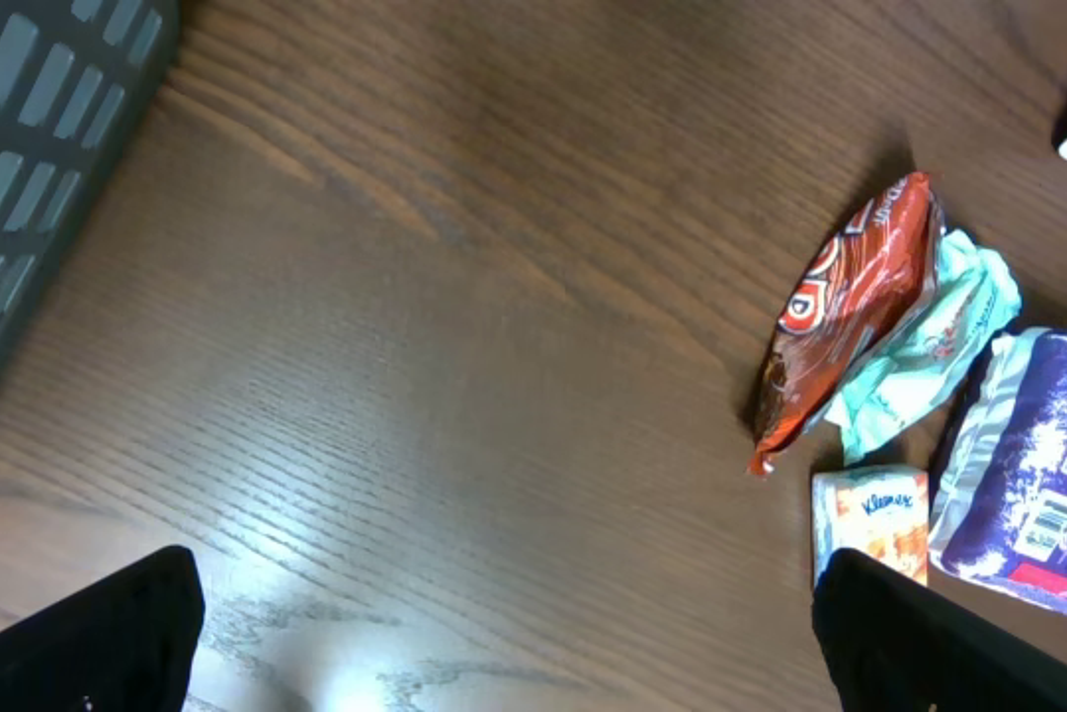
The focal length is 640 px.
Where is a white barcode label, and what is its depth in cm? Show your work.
Location: (1052, 515)
Edge pixels: (1031, 556), (1062, 495)
Apparent size = √((1062 - 1031)² + (556 - 495)²) = 68 px
True size ≈ 3.3 cm
Distance = focal length · true size / apparent size = 640 · 3.3 / 68 = 31.1 cm
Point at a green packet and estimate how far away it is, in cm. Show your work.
Location: (903, 378)
Edge pixels: (846, 461), (995, 254)
Apparent size = √((995 - 846)² + (461 - 254)²) = 255 px
True size ≈ 12.3 cm
Distance = focal length · true size / apparent size = 640 · 12.3 / 255 = 30.9 cm
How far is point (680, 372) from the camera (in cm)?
33.3
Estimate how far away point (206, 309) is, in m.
0.301
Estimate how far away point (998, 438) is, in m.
0.318
